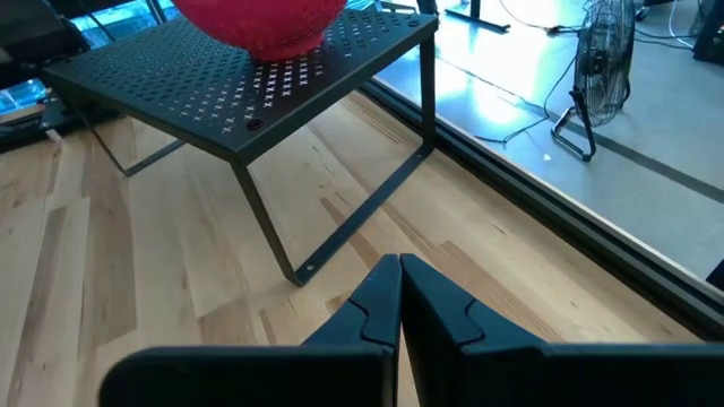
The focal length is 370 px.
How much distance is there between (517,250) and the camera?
11.32 inches

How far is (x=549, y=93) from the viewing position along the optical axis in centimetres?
205.6

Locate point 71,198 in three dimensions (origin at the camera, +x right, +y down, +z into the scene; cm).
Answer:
(-35.5, -0.6, 43.2)

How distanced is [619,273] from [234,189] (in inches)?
14.13

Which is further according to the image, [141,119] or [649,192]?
[649,192]

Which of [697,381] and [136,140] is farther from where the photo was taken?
[136,140]

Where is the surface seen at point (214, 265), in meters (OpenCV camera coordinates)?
(-0.137, 0.054, 0.322)

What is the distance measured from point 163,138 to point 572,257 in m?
0.52

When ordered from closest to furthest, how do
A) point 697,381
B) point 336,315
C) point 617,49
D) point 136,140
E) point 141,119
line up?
point 697,381, point 336,315, point 141,119, point 136,140, point 617,49

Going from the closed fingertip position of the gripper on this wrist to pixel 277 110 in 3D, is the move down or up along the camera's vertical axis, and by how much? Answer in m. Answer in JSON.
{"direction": "up", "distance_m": 0.075}

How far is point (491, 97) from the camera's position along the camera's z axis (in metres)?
2.11

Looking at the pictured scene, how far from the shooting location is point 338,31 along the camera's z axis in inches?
12.33

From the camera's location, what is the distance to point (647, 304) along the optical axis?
0.791 ft

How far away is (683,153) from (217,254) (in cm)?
194.3

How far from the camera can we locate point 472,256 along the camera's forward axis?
290mm

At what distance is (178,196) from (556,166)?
158.8 cm

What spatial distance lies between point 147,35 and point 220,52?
0.494ft

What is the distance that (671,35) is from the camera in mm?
2359

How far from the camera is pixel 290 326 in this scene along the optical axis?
0.27 m

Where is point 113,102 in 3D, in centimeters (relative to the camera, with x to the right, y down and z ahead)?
(-19.8, -7.8, 28.1)

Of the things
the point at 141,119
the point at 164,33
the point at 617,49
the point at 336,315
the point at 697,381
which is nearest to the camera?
the point at 697,381

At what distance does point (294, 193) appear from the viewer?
37.9 cm

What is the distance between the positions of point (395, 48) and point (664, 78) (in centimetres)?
242.1

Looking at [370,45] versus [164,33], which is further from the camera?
[164,33]

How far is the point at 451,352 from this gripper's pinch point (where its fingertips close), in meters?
0.05

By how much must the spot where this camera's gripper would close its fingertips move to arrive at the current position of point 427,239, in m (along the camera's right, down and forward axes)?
(0.038, 0.011, 0.200)

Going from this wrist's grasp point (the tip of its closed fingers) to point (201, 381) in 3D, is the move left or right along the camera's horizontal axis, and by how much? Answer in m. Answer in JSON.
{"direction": "left", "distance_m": 0.027}
